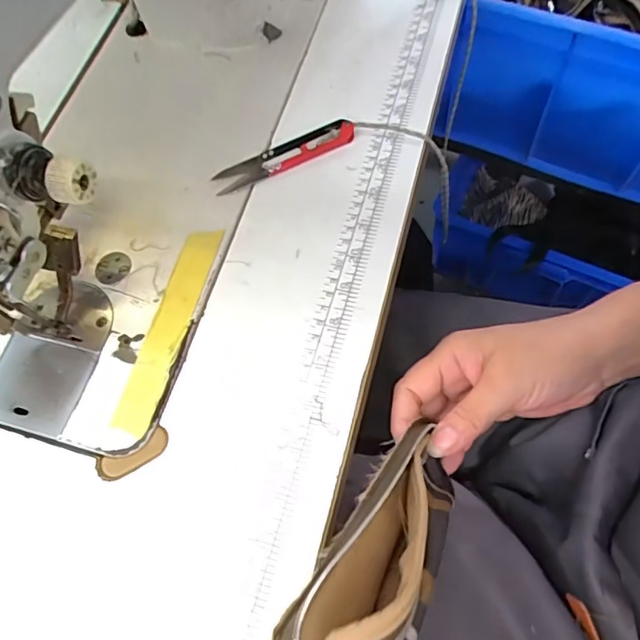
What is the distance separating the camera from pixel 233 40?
0.418 meters

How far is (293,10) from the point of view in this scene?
43.7 cm

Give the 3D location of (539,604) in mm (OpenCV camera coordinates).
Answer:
(140, 181, 330)

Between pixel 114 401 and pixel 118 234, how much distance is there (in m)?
0.120

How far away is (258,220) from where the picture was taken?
35.4 centimetres

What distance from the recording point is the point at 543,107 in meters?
0.579

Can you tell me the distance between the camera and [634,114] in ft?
1.754

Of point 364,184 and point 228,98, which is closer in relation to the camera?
point 364,184

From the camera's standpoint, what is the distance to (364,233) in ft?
1.125

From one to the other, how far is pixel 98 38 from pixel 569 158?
1.716 ft

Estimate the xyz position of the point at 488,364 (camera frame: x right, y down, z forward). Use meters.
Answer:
(0.099, 0.026, 0.303)

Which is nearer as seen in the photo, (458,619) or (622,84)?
(458,619)

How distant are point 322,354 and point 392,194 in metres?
0.126

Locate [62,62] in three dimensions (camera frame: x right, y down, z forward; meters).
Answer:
(-0.226, -0.226, 0.455)

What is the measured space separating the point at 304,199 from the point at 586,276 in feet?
1.932

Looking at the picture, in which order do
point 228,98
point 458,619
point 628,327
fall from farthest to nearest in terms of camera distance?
point 228,98 > point 458,619 > point 628,327

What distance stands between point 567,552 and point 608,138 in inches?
18.14

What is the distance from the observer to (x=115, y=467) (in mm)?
299

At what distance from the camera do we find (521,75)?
1.849 feet

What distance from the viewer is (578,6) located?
0.587m

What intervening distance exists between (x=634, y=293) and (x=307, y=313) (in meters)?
0.199

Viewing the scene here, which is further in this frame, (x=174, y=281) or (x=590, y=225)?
(x=590, y=225)

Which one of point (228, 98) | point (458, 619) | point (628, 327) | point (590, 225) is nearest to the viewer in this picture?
point (628, 327)
